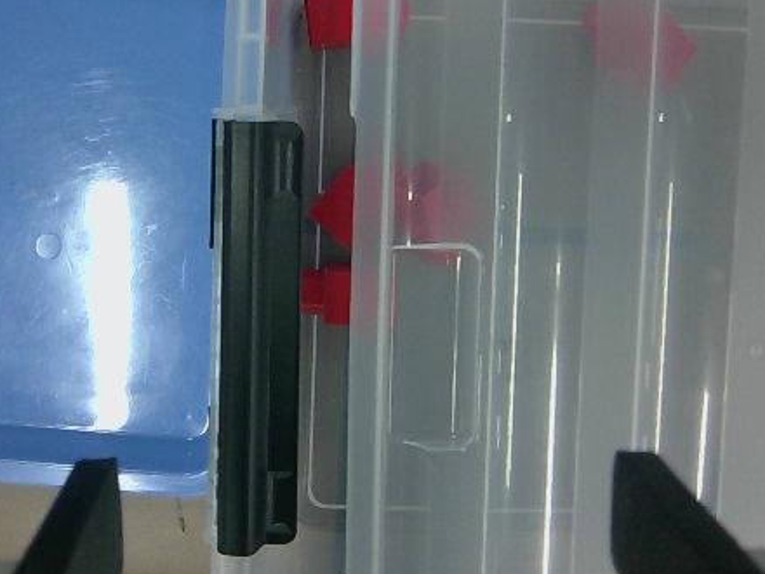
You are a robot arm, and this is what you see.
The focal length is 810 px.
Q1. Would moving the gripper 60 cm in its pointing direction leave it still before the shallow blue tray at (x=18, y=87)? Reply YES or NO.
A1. NO

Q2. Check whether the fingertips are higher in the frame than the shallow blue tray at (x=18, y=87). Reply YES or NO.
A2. NO.

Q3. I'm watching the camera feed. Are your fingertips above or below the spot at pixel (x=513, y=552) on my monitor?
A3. In the image, the fingertips are above the spot at pixel (x=513, y=552).

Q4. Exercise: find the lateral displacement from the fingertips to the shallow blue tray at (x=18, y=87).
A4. 18.3 cm to the left, roughly.

